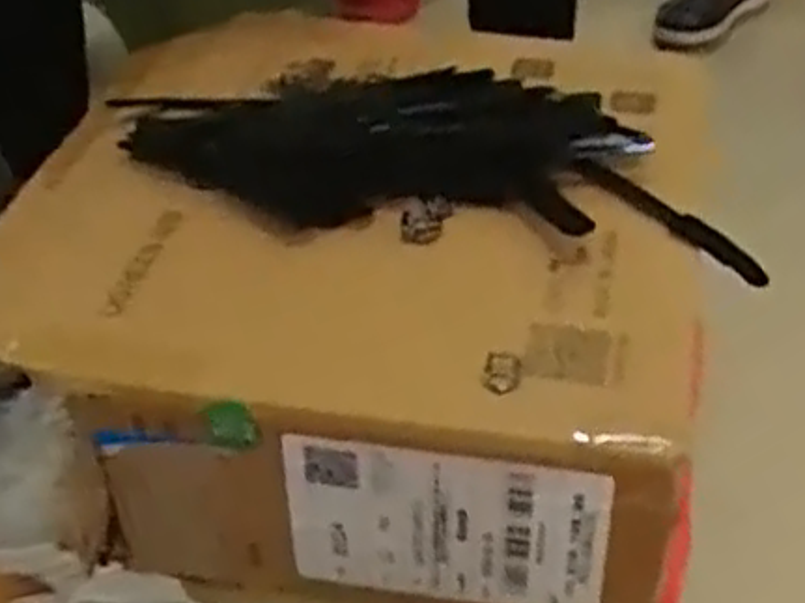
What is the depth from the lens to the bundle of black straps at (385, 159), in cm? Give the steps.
Opposite edges: (132, 159), (724, 234)
Real size across the line of sight ≈ 34.9 cm
Apparent size = √((724 − 132)² + (234 − 159)²) = 597 px
Focal length ≈ 1230 px
Distance = focal length × real size / apparent size = 1230 × 34.9 / 597 = 71.9 cm
